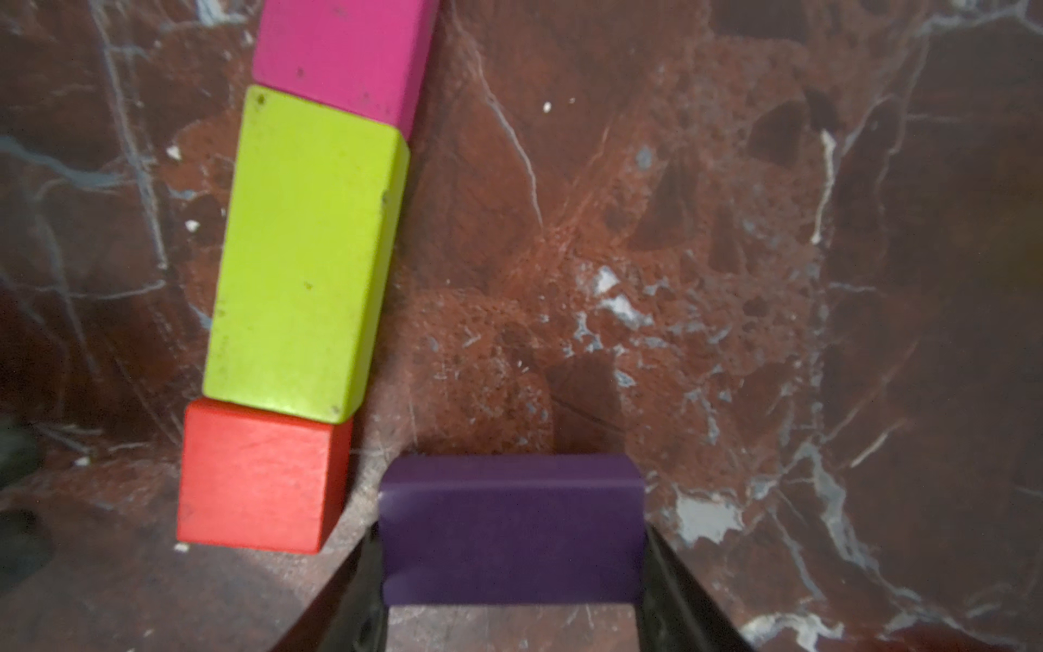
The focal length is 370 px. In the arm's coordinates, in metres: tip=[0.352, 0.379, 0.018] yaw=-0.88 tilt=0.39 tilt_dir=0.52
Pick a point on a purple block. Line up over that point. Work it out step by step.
Purple block: pixel (505, 528)
Spot straight below the gripper: (512, 537)
Error right in the image ≈ -0.003 m
Error up in the image ≈ 0.009 m
Image right, in the arm's axes = (cos(yaw), sin(yaw)) = (cos(-0.88), sin(-0.88)) = (0.637, -0.771)
Image up, in the arm's axes = (-sin(yaw), cos(yaw)) = (0.771, 0.637)
Move = error right × image right + error up × image up = -0.003 × (0.637, -0.771) + 0.009 × (0.771, 0.637) = (0.005, 0.008) m
Goal = tip + move = (0.352, 0.379) + (0.005, 0.008) = (0.357, 0.387) m
Distance to move = √(0.005² + 0.008²) = 0.009 m
Lined up already (within 0.02 m)? 0.009 < 0.02, so yes
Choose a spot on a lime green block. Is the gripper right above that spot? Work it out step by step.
Lime green block: pixel (320, 166)
Spot straight below the gripper: (512, 537)
Error right in the image ≈ -0.040 m
Error up in the image ≈ 0.081 m
Image right, in the arm's axes = (cos(yaw), sin(yaw)) = (cos(-0.88), sin(-0.88)) = (0.637, -0.771)
Image up, in the arm's axes = (-sin(yaw), cos(yaw)) = (0.771, 0.637)
Move = error right × image right + error up × image up = -0.040 × (0.637, -0.771) + 0.081 × (0.771, 0.637) = (0.037, 0.082) m
Goal = tip + move = (0.352, 0.379) + (0.037, 0.082) = (0.389, 0.461) m
Distance to move = √(0.037² + 0.082²) = 0.090 m
Lined up (within 0.02 m)? 0.090 ≥ 0.02, so no
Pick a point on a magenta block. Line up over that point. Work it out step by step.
Magenta block: pixel (342, 52)
Spot straight below the gripper: (512, 537)
Error right in the image ≈ -0.035 m
Error up in the image ≈ 0.102 m
Image right, in the arm's axes = (cos(yaw), sin(yaw)) = (cos(-0.88), sin(-0.88)) = (0.637, -0.771)
Image up, in the arm's axes = (-sin(yaw), cos(yaw)) = (0.771, 0.637)
Move = error right × image right + error up × image up = -0.035 × (0.637, -0.771) + 0.102 × (0.771, 0.637) = (0.056, 0.092) m
Goal = tip + move = (0.352, 0.379) + (0.056, 0.092) = (0.408, 0.471) m
Distance to move = √(0.056² + 0.092²) = 0.108 m
Lined up already (within 0.02 m)? 0.108 ≥ 0.02, so no
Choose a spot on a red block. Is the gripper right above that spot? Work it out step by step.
Red block: pixel (262, 463)
Spot straight below the gripper: (512, 537)
Error right in the image ≈ -0.056 m
Error up in the image ≈ 0.024 m
Image right, in the arm's axes = (cos(yaw), sin(yaw)) = (cos(-0.88), sin(-0.88)) = (0.637, -0.771)
Image up, in the arm's axes = (-sin(yaw), cos(yaw)) = (0.771, 0.637)
Move = error right × image right + error up × image up = -0.056 × (0.637, -0.771) + 0.024 × (0.771, 0.637) = (-0.017, 0.058) m
Goal = tip + move = (0.352, 0.379) + (-0.017, 0.058) = (0.335, 0.437) m
Distance to move = √((-0.017)² + 0.058²) = 0.060 m
Lined up (within 0.02 m)? 0.060 ≥ 0.02, so no
